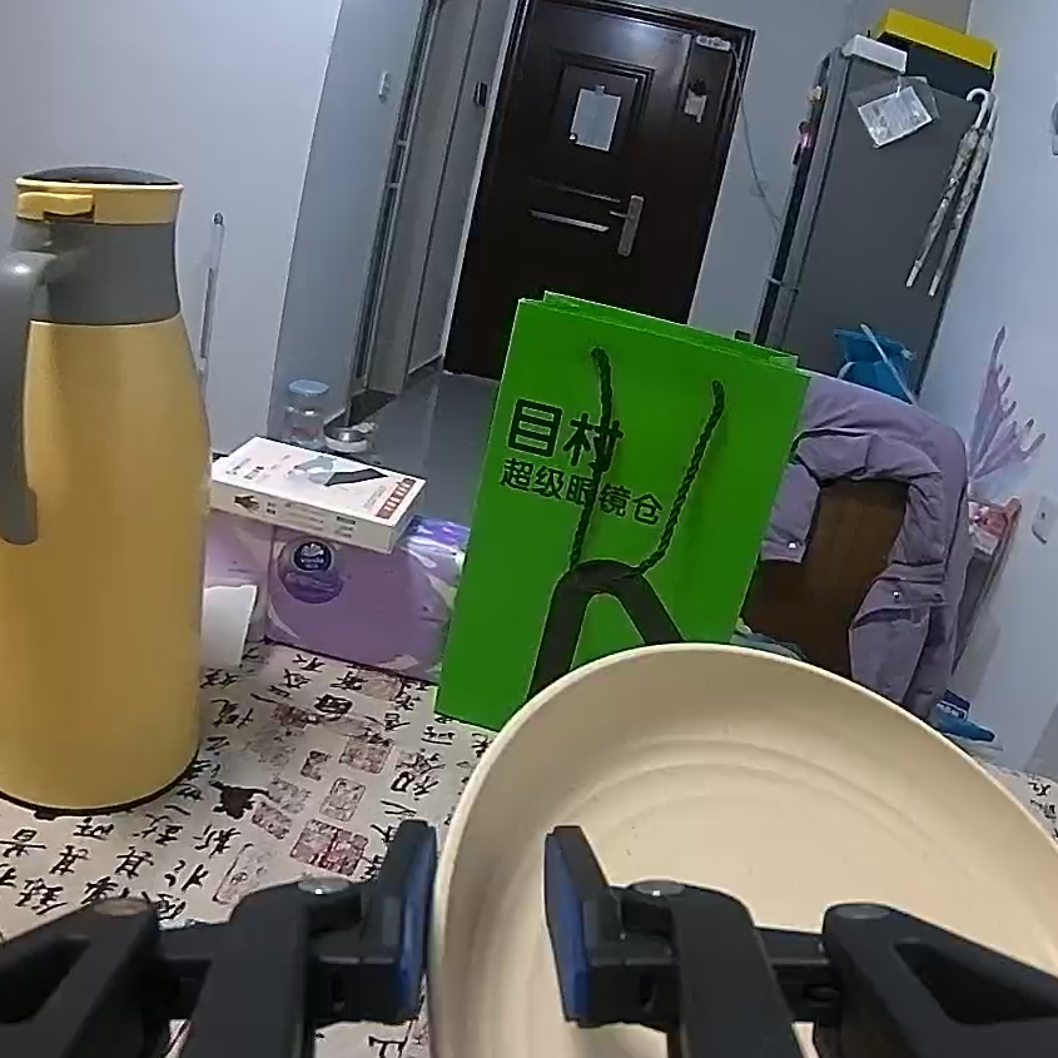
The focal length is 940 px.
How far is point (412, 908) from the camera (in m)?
0.102
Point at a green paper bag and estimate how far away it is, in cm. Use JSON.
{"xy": [621, 531], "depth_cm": 54.0}
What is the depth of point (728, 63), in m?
3.961
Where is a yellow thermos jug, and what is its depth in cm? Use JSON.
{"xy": [78, 428], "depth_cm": 36.9}
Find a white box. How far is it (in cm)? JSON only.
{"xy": [336, 497], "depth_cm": 58.4}
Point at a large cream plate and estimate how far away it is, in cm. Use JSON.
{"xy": [746, 774], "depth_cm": 21.1}
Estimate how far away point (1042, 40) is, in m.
1.992
